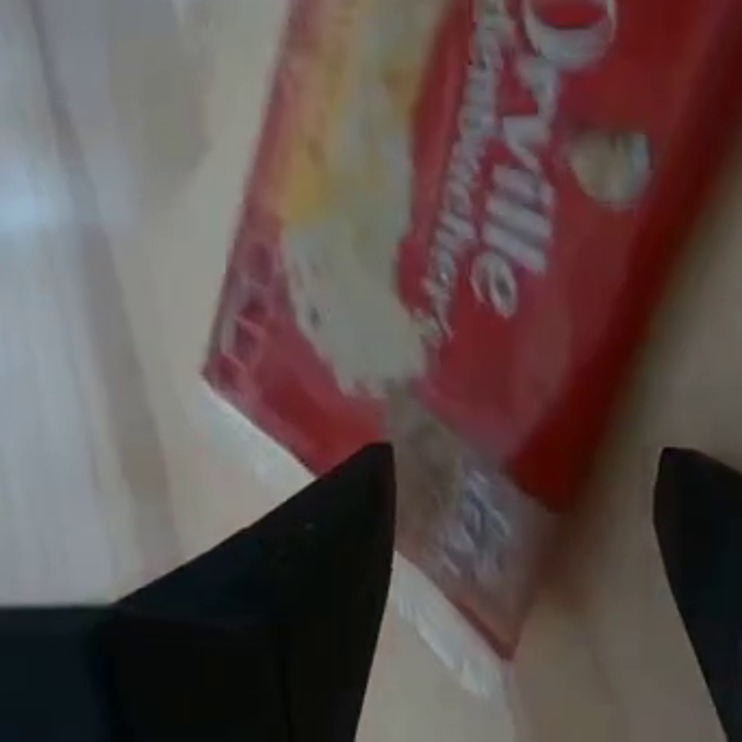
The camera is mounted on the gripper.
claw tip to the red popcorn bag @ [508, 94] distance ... 6 cm
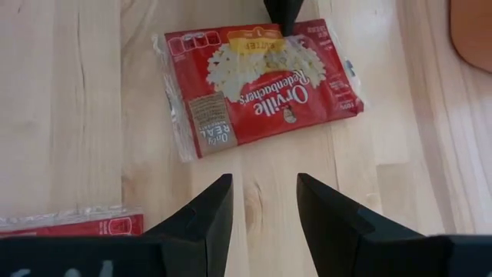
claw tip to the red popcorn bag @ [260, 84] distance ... 12 cm
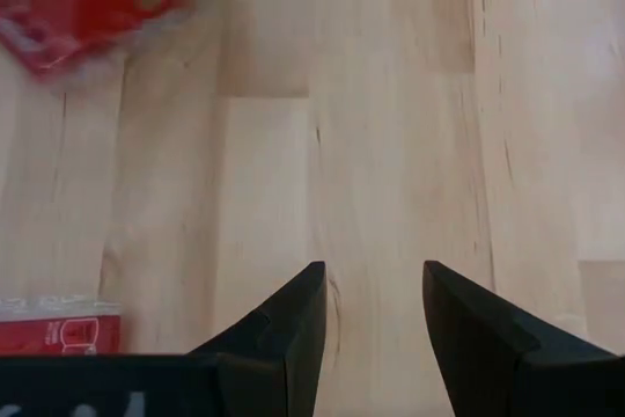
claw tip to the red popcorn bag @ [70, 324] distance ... 13 cm
